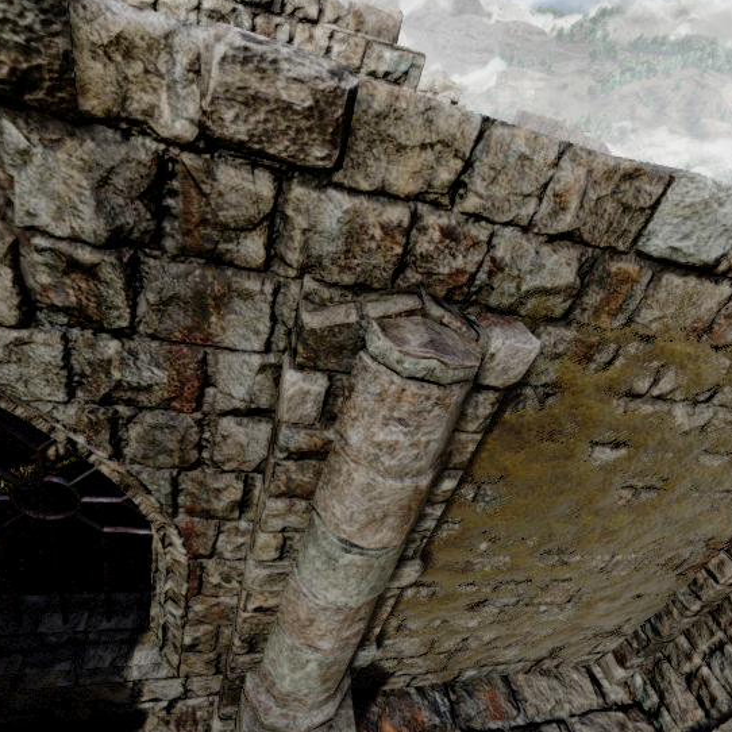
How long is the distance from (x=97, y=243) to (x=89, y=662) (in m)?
4.05

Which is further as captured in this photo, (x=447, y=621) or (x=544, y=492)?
(x=447, y=621)

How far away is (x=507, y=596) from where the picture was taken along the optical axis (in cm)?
464

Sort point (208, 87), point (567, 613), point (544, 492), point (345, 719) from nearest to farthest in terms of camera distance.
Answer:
point (208, 87)
point (544, 492)
point (345, 719)
point (567, 613)

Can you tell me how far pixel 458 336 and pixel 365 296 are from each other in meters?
0.53

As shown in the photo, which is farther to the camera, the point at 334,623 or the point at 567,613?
the point at 567,613

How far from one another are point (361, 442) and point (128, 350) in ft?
4.27

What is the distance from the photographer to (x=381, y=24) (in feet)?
16.3

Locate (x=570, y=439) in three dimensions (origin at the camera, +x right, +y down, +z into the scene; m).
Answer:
(1.54, 0.55, 3.33)

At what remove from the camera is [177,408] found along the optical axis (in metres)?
2.46

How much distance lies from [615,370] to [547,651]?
184 inches

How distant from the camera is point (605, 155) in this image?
2.14 metres

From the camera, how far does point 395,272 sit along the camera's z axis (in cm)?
226

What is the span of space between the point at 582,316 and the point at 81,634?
5.04m

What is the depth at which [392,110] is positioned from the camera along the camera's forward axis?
5.98 ft

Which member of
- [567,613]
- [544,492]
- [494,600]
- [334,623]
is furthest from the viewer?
[567,613]

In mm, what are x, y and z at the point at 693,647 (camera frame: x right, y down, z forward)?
(4082, 3507, 5646)

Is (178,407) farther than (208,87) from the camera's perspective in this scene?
Yes

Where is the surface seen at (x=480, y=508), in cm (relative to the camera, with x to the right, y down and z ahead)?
(93, 117, 363)

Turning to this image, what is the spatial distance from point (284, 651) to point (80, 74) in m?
3.83

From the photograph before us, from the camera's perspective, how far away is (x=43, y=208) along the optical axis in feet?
5.76

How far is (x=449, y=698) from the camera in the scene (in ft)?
18.2

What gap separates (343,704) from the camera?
4076mm
